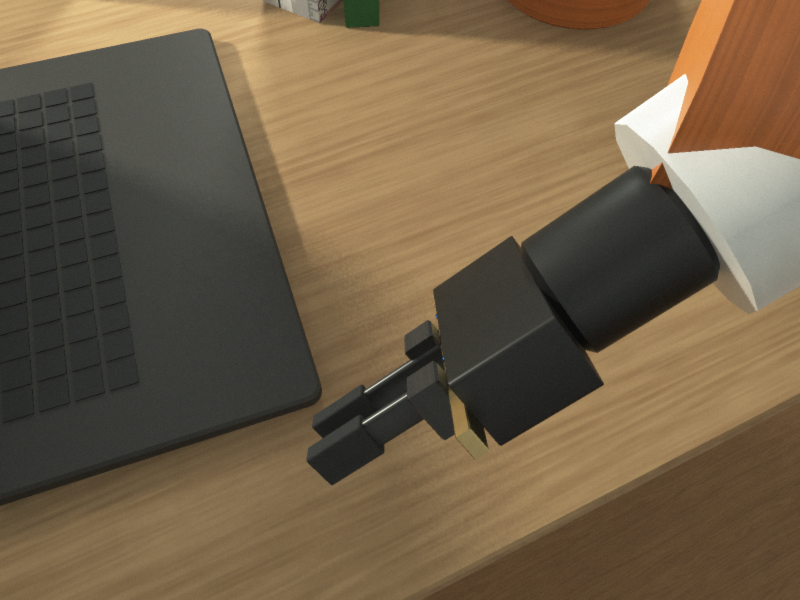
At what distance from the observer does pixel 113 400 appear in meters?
0.360

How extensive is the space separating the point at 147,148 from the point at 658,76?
15.82 inches

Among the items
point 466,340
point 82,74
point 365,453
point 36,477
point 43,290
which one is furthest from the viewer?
point 82,74

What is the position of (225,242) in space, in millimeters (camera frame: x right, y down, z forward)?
(-113, -37, 417)

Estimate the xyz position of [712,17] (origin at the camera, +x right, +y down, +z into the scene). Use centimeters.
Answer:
(10.0, -9.1, 20.7)

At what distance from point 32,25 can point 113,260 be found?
11.11 inches

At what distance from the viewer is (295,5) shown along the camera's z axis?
1.804 ft

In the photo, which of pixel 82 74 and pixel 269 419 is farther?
pixel 82 74

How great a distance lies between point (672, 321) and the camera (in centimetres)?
40.4

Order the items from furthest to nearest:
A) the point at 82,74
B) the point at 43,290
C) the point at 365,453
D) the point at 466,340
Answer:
the point at 82,74
the point at 43,290
the point at 365,453
the point at 466,340

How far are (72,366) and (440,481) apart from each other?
220mm

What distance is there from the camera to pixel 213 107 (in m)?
0.481

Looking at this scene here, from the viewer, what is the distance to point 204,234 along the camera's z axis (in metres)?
0.420

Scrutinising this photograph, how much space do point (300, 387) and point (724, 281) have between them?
226 millimetres

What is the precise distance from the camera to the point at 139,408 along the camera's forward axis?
35.8 centimetres

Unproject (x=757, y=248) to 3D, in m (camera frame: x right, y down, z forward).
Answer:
(0.107, -0.015, 0.193)

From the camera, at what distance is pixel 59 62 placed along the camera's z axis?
1.657 feet

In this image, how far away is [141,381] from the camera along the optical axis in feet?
1.202

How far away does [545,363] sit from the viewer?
0.689 feet

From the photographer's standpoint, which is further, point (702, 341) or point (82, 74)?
point (82, 74)

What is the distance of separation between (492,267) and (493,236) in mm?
181

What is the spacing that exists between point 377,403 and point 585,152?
296 mm
